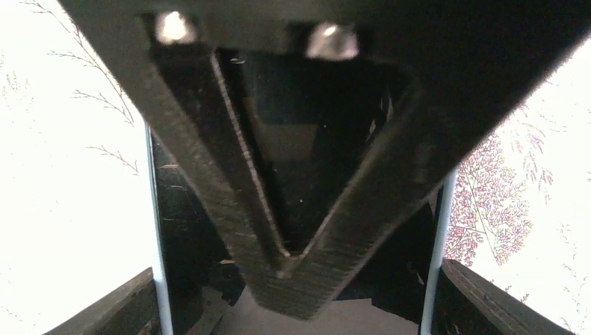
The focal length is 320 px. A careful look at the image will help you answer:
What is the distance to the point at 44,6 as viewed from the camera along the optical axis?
17.1 cm

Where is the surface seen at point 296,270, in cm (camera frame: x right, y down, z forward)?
(0.0, 2.1, 6.6)

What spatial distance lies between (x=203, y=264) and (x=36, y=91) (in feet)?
0.513

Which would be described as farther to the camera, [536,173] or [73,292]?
[536,173]

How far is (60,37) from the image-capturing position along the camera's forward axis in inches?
6.79

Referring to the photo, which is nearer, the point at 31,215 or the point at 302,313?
the point at 302,313

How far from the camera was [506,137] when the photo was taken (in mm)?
252

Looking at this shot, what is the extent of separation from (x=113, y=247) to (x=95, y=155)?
5.2 cm

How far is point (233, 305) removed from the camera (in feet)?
0.296

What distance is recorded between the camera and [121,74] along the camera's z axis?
4.9 centimetres

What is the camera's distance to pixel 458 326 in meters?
0.064

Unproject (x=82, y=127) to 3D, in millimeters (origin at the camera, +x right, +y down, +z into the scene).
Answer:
(-117, -22, 175)

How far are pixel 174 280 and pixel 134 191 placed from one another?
0.118 m

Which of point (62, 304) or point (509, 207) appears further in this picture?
point (509, 207)

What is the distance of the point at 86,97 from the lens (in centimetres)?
17.5

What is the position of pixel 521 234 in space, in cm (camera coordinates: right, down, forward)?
(18.0, 5.3, 25.4)

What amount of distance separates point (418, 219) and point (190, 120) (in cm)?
6.0

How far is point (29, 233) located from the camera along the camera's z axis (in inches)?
6.61

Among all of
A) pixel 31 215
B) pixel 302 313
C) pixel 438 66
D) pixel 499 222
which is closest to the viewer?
pixel 438 66

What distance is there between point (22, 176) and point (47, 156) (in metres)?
0.016

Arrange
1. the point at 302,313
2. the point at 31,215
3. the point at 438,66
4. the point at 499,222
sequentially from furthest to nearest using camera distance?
the point at 499,222, the point at 31,215, the point at 302,313, the point at 438,66

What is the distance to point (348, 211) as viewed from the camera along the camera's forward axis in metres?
0.053

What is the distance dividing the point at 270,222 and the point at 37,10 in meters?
0.194
